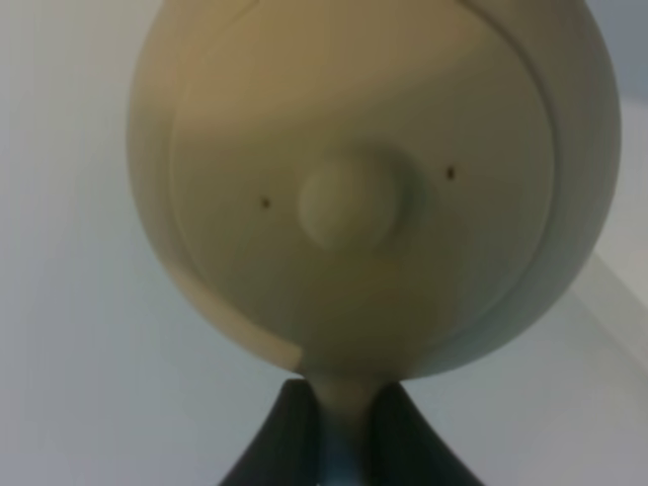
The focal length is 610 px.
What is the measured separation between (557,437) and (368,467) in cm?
28.1

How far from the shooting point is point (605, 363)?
1.134 feet

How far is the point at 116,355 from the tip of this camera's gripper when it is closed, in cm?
18.0

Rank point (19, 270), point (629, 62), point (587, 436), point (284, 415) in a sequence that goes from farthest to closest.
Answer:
point (587, 436) → point (19, 270) → point (629, 62) → point (284, 415)

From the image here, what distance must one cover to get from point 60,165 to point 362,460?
0.194 meters

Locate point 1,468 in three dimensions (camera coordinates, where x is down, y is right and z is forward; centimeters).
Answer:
(10.0, -14.8, 27.9)

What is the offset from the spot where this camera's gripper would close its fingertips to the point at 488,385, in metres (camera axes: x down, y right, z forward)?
(0.046, 0.084, 0.217)

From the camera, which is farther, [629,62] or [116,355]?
[116,355]

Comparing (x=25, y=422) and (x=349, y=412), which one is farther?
(x=25, y=422)

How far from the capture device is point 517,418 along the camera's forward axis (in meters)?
0.346

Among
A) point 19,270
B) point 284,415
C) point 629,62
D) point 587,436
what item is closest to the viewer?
point 284,415

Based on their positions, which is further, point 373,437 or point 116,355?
point 116,355

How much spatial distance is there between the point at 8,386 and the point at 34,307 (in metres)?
0.039

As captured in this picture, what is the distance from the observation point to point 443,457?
0.295 feet

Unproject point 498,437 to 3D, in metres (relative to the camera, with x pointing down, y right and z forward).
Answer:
(0.107, 0.094, 0.346)

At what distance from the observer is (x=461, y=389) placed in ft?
1.111

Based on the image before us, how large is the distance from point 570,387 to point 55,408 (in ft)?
0.880

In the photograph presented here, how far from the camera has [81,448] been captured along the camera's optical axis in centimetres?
28.3

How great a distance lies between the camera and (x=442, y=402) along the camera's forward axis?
0.338m

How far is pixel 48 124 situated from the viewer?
244 millimetres

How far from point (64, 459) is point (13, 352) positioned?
5.5 cm

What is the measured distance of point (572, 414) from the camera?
35.2 cm

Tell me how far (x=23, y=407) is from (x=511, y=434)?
0.250 meters

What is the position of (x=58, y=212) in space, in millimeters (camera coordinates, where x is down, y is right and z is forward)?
(-14, -111, 253)

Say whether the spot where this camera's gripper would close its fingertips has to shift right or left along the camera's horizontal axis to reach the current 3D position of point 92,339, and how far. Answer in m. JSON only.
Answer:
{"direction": "left", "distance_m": 0.107}

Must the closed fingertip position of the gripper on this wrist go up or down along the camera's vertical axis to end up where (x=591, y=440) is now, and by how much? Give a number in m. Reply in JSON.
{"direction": "down", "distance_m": 0.081}

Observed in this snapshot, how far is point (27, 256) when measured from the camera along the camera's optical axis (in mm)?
257
